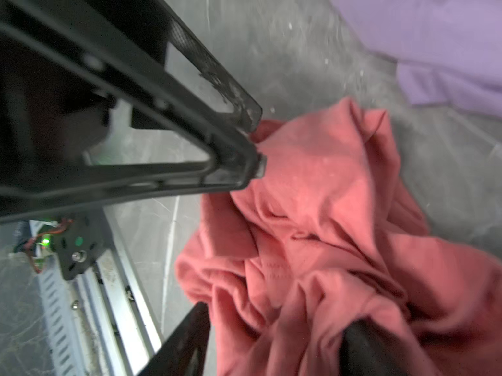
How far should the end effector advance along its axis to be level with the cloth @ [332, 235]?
0.8 inches
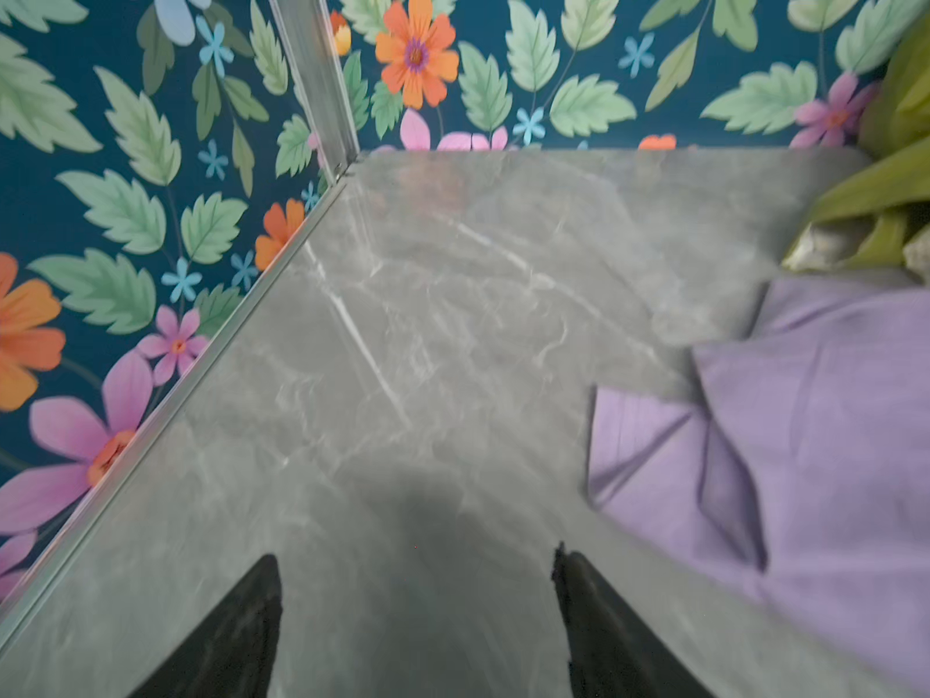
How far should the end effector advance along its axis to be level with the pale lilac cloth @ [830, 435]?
2.4 inches
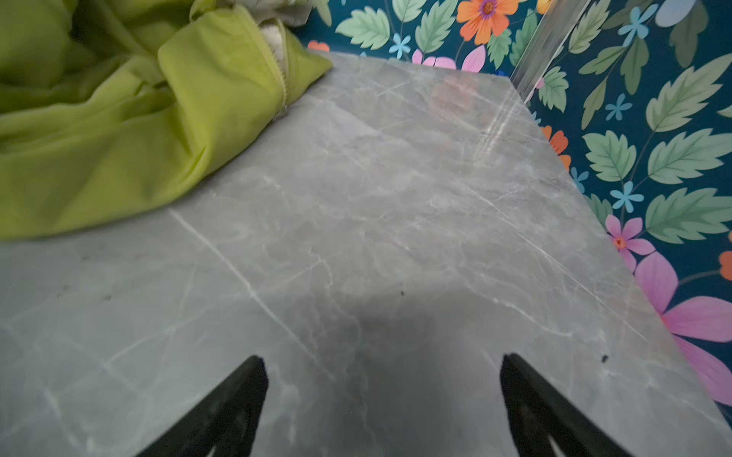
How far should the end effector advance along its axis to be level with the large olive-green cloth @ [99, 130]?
3.7 inches
